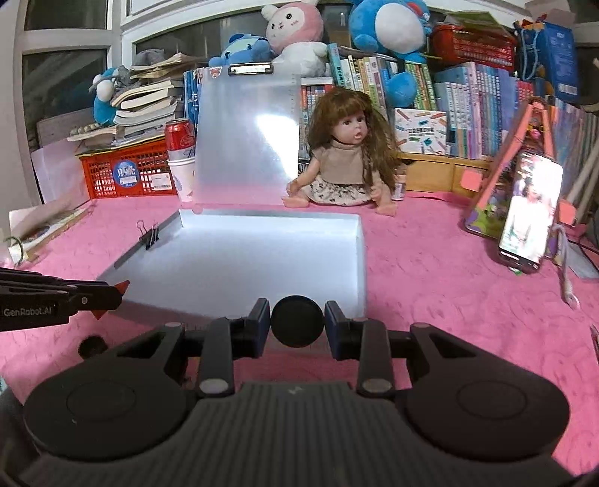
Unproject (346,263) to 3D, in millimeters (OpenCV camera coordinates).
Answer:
(62, 31, 348)

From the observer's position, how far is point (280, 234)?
415 mm

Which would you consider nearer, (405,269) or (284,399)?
(284,399)

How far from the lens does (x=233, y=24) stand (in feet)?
2.131

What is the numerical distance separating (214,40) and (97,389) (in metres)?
0.934

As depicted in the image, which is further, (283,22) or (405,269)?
(283,22)

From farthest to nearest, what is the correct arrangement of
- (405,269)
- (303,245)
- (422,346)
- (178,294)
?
(303,245) → (405,269) → (178,294) → (422,346)

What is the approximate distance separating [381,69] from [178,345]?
0.654 metres

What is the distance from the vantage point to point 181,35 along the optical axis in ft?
2.229

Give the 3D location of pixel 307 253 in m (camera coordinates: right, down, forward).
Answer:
(0.015, 0.019, 0.369)

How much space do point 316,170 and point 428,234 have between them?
0.250 m

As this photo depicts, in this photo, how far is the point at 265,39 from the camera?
0.545m

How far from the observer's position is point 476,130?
50.0 cm

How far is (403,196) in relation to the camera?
1.771ft

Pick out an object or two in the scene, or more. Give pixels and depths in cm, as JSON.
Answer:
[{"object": "round black disc", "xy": [297, 321], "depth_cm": 14.4}]

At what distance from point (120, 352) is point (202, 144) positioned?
56.6 centimetres

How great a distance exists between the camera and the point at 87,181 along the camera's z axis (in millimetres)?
672

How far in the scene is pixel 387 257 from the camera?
364mm
